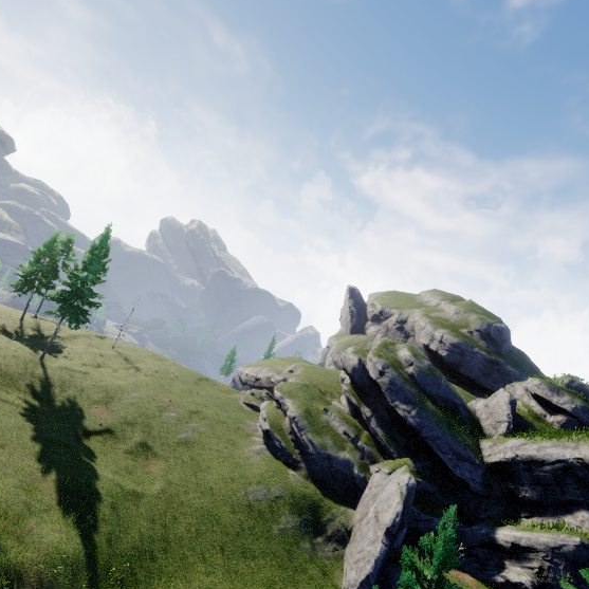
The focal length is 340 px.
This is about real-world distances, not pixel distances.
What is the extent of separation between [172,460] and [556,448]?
30.5m

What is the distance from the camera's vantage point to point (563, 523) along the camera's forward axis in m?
23.6

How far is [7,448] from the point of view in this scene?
2177cm

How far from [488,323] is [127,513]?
188 ft

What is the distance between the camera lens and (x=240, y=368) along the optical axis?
207 feet

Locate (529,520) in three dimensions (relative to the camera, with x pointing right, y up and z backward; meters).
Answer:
(17.57, -16.97, -26.30)

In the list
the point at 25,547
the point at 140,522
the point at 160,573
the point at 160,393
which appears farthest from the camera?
the point at 160,393

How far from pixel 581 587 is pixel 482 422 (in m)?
13.6

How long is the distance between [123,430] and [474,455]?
1223 inches

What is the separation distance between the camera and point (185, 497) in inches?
1060

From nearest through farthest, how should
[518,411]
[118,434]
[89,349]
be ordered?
[118,434] < [518,411] < [89,349]

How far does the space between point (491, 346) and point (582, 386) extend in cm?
2157

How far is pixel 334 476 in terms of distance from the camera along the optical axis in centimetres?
3307

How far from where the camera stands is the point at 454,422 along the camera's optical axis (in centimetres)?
3238

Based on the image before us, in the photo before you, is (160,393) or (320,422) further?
(160,393)

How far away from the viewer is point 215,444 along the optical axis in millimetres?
34308

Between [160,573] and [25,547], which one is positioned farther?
[160,573]

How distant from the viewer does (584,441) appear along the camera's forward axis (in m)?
25.1

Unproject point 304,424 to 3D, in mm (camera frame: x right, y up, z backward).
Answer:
(983, -13576, -35783)

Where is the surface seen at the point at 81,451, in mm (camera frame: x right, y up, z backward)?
(-16138, -11920, -25965)

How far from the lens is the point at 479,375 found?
53.3m

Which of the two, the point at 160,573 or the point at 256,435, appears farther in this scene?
the point at 256,435

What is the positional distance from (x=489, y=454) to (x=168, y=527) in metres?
26.1
